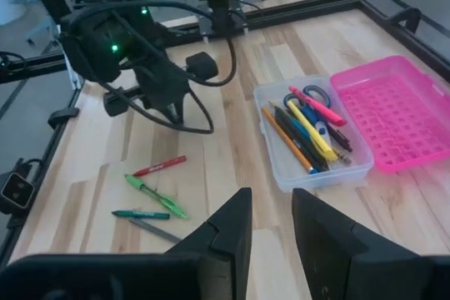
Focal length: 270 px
TCP vertical move in camera frame for the grey pen at column 144, row 225: down
end effector tip to the red pencil distance (inches): 14
the red pen at column 330, row 115 offset from gripper (L/R) (inches): right 5
required lateral move for the grey pen at column 144, row 225: left
